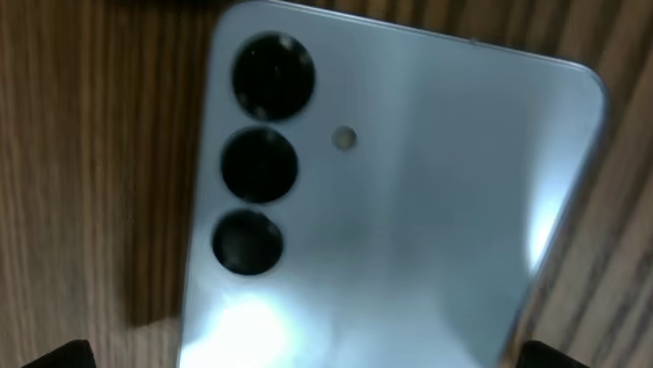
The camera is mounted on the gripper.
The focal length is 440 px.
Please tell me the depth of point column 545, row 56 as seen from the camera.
Estimated at 8.4 centimetres.
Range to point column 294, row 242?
I'd say 9.7 centimetres.
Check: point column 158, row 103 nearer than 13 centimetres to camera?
Yes
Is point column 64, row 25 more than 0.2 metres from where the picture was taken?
No
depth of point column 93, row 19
It's roughly 8.5 centimetres from the lens.
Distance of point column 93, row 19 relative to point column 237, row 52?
My estimate is 2.9 centimetres.
